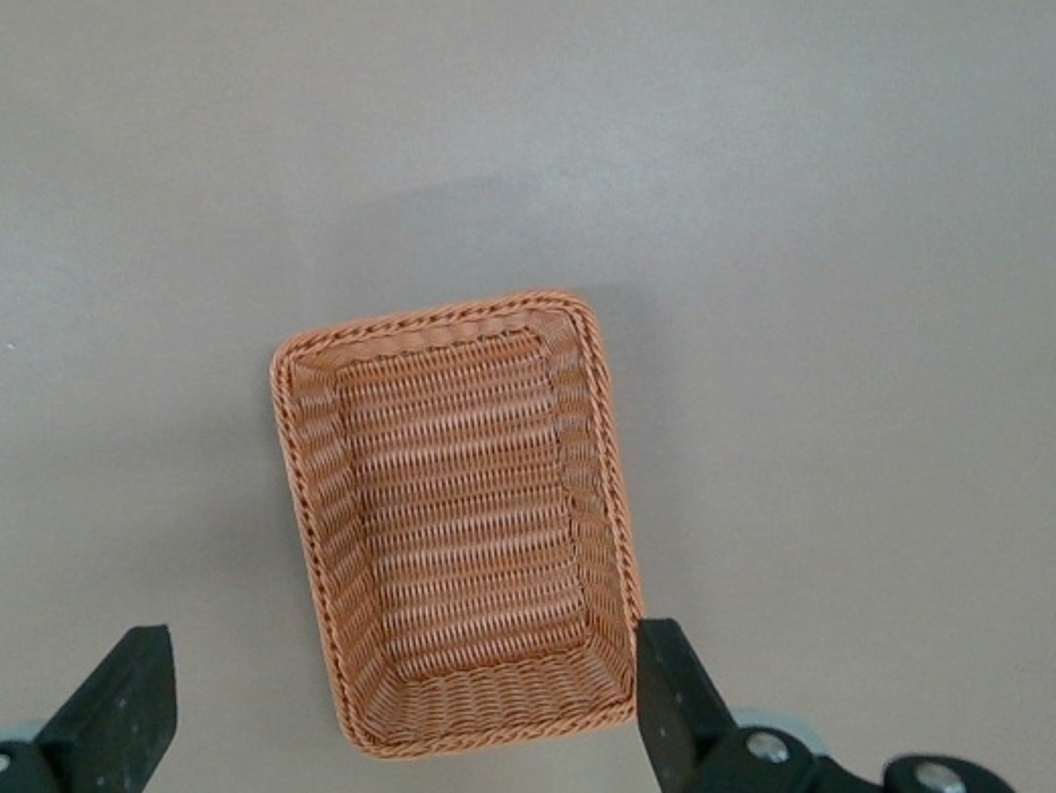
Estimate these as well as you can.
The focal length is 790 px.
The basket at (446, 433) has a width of 24.0 cm.
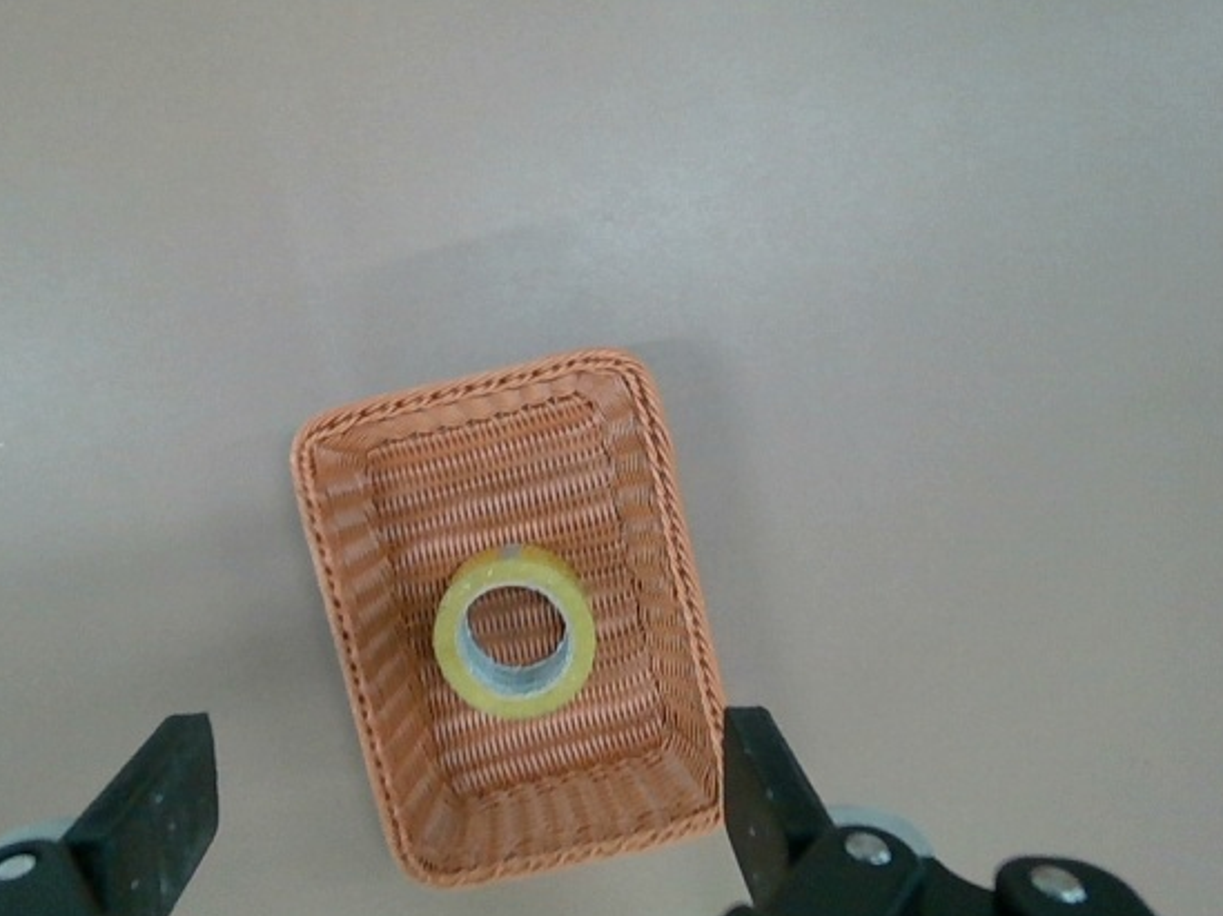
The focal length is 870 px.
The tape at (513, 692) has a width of 11.1 cm.
